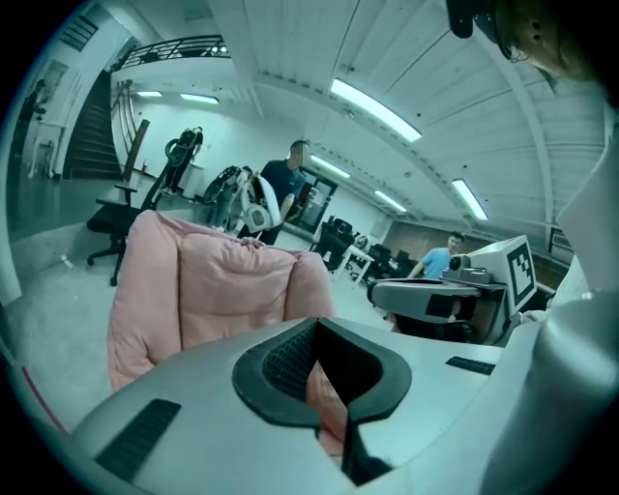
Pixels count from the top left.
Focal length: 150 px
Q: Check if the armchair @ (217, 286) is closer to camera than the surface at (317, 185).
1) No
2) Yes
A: 2
